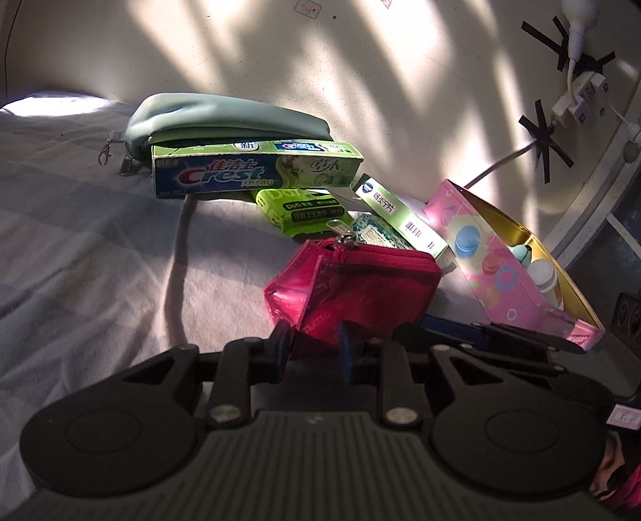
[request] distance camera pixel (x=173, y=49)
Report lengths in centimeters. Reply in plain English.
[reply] About 31.9 cm.
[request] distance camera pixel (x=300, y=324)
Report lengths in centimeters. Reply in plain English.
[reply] About 14.2 cm.
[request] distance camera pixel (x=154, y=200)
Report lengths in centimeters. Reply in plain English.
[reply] About 21.8 cm.
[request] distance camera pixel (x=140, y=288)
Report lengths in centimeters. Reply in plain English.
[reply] About 15.9 cm.
